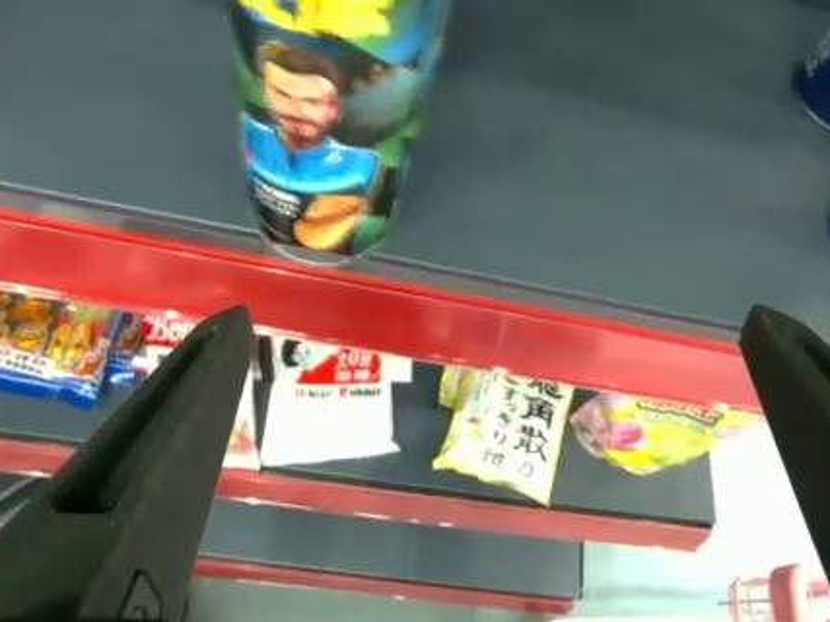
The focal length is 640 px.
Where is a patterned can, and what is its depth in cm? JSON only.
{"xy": [337, 57], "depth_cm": 18.0}
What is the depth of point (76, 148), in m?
0.281
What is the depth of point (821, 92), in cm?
40.6
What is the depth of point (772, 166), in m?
0.383
